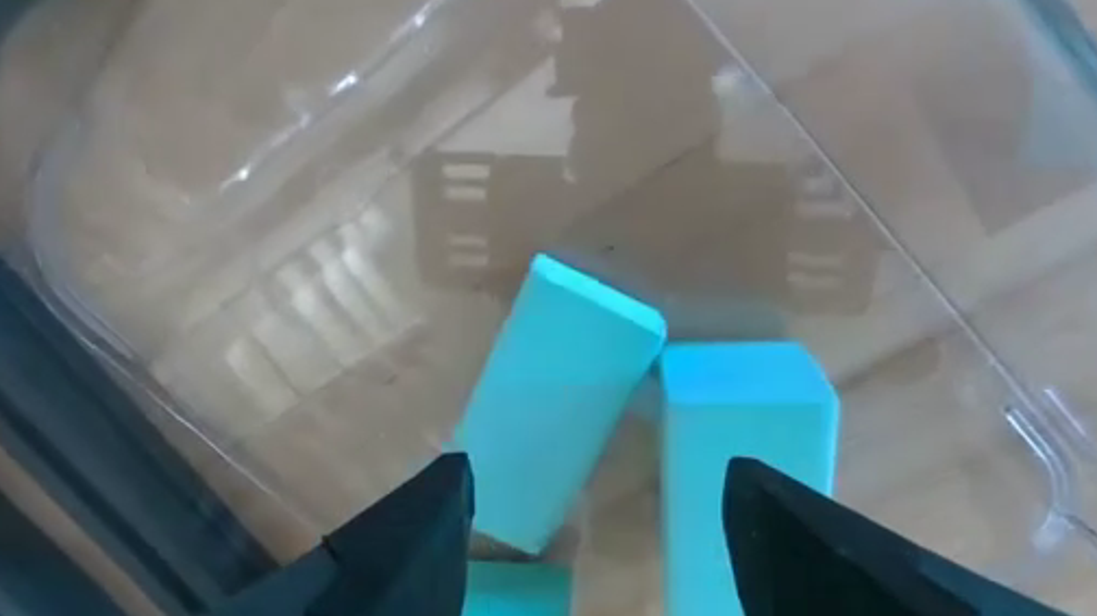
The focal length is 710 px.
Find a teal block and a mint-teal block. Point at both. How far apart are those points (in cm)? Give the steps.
Teal block: at (580, 342), depth ≈ 14.3 cm
Mint-teal block: at (516, 614), depth ≈ 16.2 cm
Gap in the image plane ≈ 6.3 cm
Depth gap = 16.2 − 14.3 = 1.9 cm
Total distance = √(gap in the image plane² + depth gap²) = √(6.3² + 1.9²) = 6.6 cm
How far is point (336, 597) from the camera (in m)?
0.064
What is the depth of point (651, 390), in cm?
16.2
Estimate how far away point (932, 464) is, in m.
0.161
